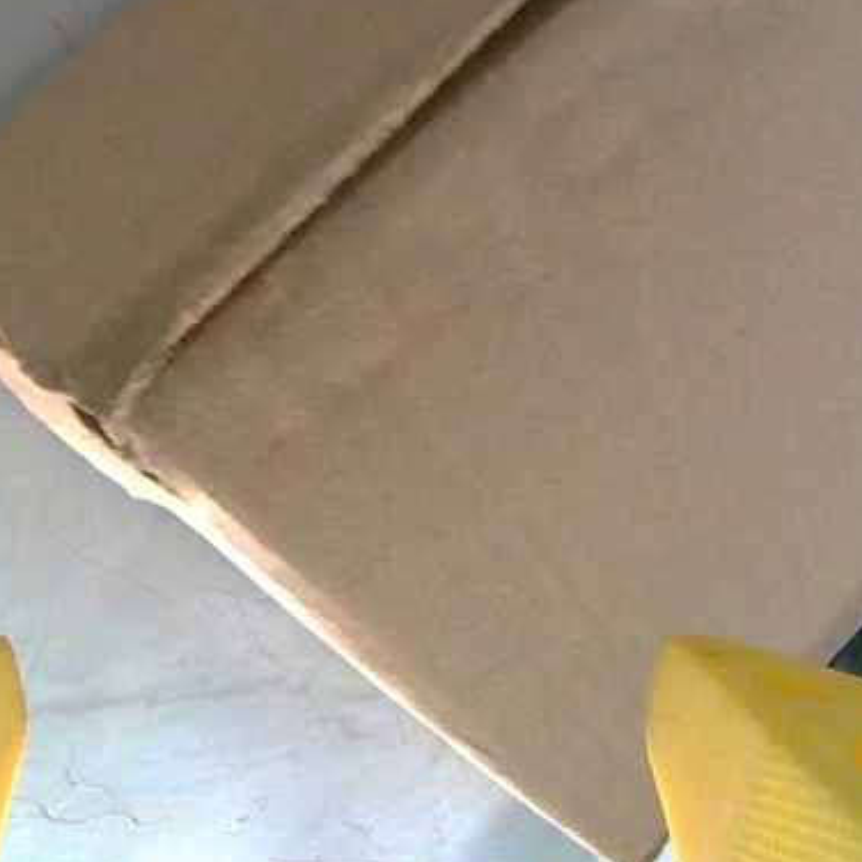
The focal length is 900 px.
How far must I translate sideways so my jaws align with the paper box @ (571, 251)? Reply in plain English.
Roughly 2.9cm right.
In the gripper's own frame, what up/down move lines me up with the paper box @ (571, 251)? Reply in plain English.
You'd move 3.5cm up.
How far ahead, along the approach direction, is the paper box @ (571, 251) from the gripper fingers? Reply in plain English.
The paper box @ (571, 251) is 3.4cm ahead.
